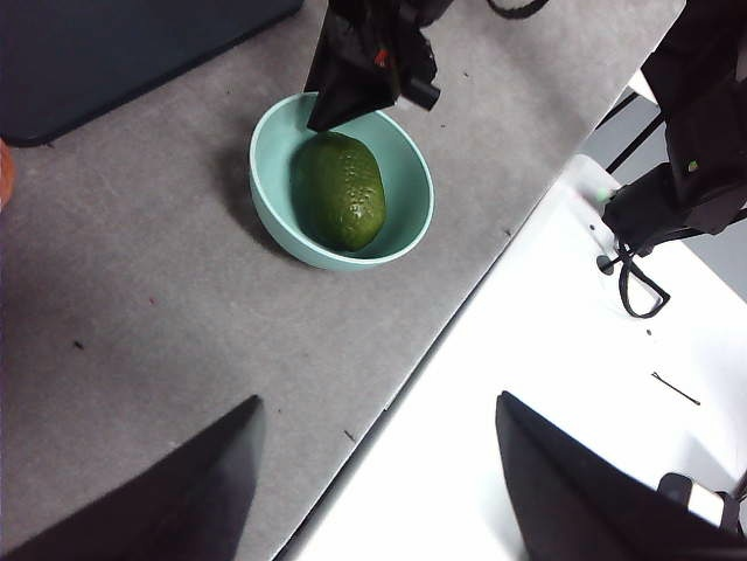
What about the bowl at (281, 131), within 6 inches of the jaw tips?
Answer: Nope.
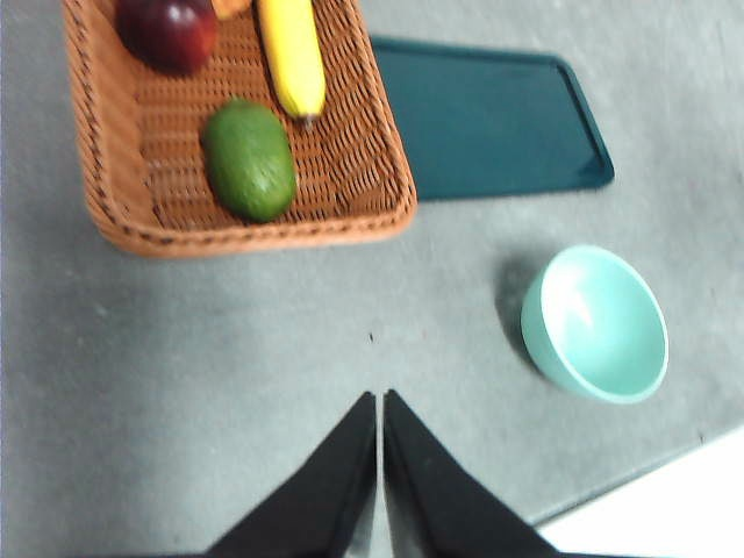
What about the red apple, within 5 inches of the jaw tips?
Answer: Nope.
